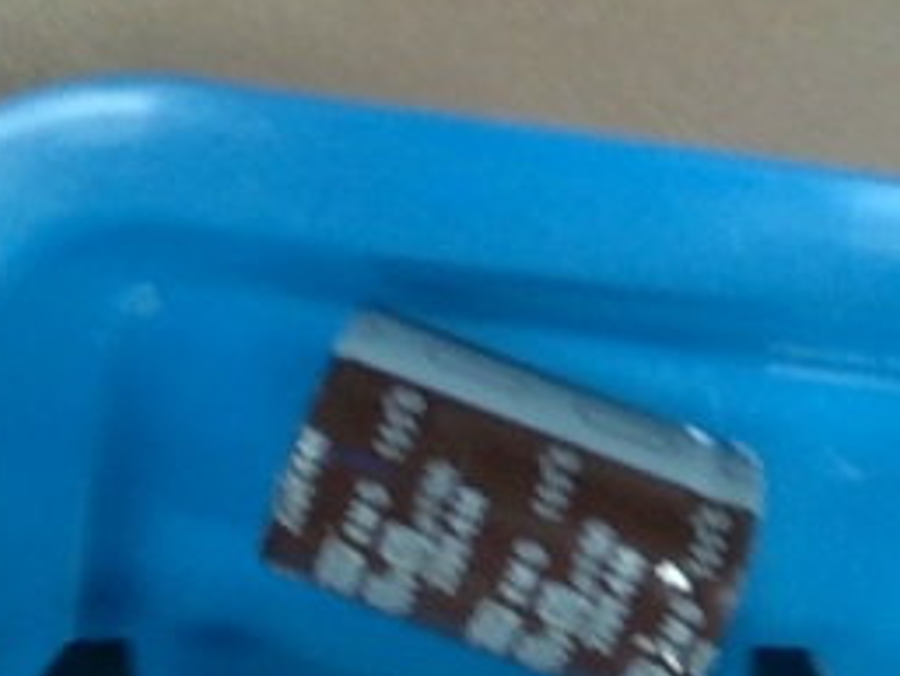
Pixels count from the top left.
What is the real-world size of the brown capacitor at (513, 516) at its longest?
Along its longest axis, the brown capacitor at (513, 516) measures 4.5 cm.
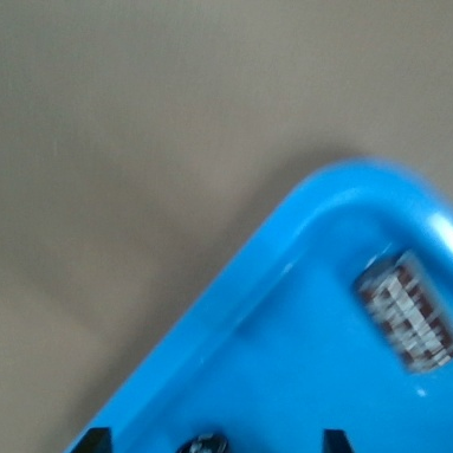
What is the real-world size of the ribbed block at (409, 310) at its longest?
Along its longest axis, the ribbed block at (409, 310) measures 5.1 cm.
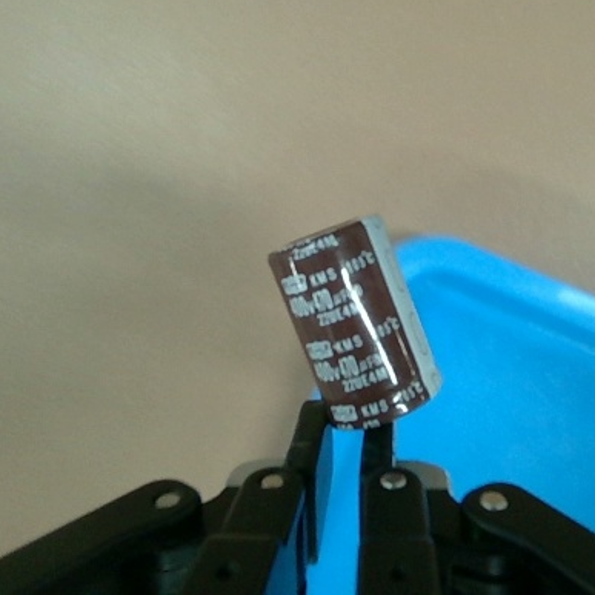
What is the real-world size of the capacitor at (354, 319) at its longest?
Along its longest axis, the capacitor at (354, 319) measures 4.4 cm.
